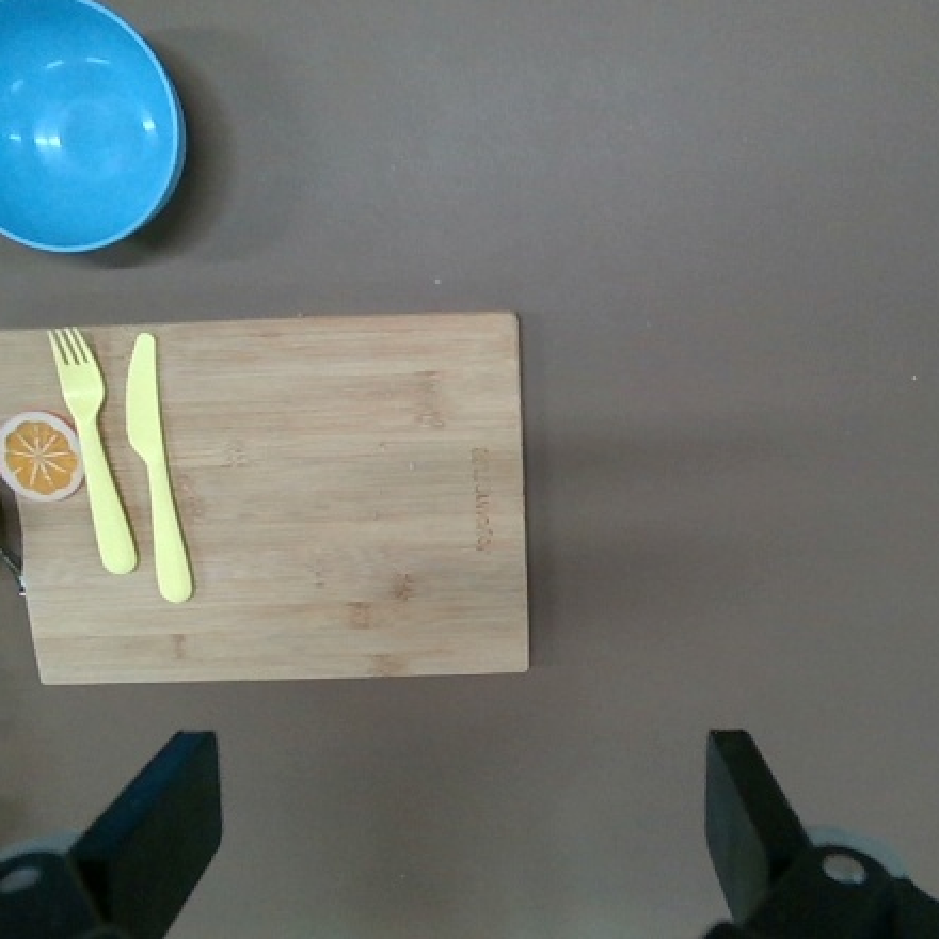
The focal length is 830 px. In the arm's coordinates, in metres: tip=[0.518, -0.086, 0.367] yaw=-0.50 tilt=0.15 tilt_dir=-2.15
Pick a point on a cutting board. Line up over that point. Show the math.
Cutting board: at (346, 449)
Where the gripper would land: (506, 400)
Offset right in the image: about -0.101 m
Offset up in the image: about -0.029 m
Image right, in the arm's axes = (cos(yaw), sin(yaw)) = (cos(-0.50), sin(-0.50)) = (0.878, -0.479)
Image up, in the arm's axes = (-sin(yaw), cos(yaw)) = (0.479, 0.878)
Move = offset right * image right + offset up * image up = -0.101 * (0.878, -0.479) + (-0.029) * (0.479, 0.878) = (-0.103, 0.023) m
New position = tip + move = (0.518, -0.086) + (-0.103, 0.023) = (0.415, -0.063) m
Distance to move = sqrt((-0.103)^2 + 0.023^2) = 0.106 m
Lined up before moving (within 0.02 m)? 0.106 >= 0.02, so no
